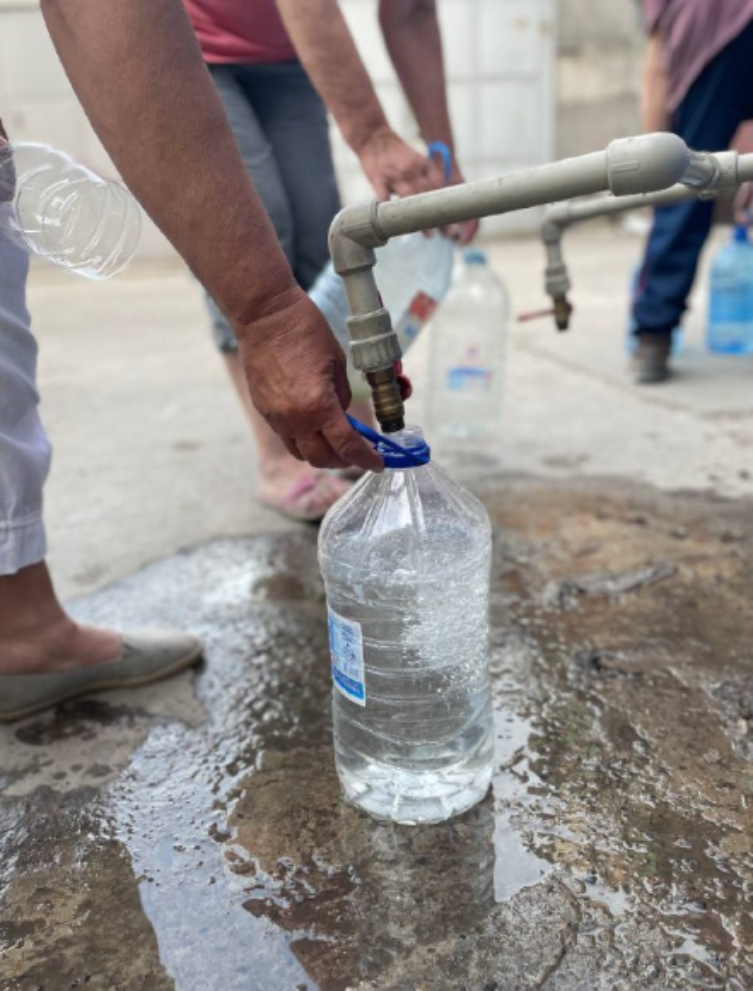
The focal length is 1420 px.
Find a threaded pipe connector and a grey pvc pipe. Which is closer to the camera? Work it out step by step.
Threaded pipe connector: at (386, 398), depth ≈ 119.3 cm
Grey pvc pipe: at (494, 195), depth ≈ 107.9 cm
Comparison: 107.9 < 119.3
Answer: grey pvc pipe
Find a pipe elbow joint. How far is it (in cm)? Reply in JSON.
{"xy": [646, 163], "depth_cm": 102.0}
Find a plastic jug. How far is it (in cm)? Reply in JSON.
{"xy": [408, 639], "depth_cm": 132.5}
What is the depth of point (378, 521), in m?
1.319
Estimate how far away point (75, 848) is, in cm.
129.6
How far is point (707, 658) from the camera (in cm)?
153.9
